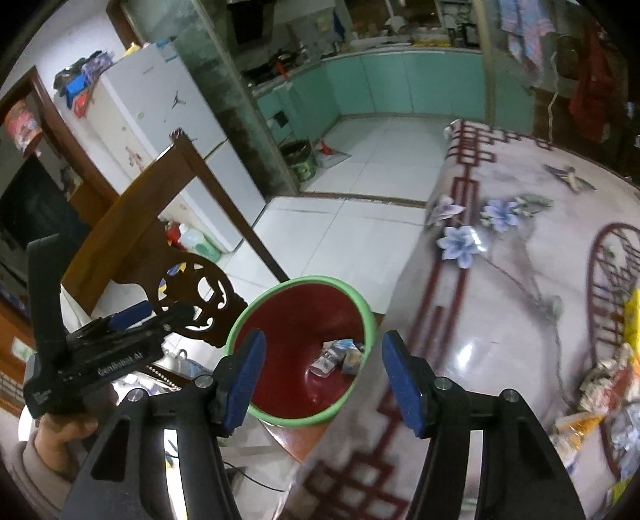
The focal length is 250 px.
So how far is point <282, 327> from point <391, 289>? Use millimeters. about 712 millimeters
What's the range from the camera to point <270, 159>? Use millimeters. about 1526 millimeters
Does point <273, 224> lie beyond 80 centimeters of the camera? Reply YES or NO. YES
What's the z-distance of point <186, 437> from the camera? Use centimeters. about 5.0 centimeters
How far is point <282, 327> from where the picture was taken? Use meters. about 0.486 meters
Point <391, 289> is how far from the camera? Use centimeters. about 107.8 centimeters
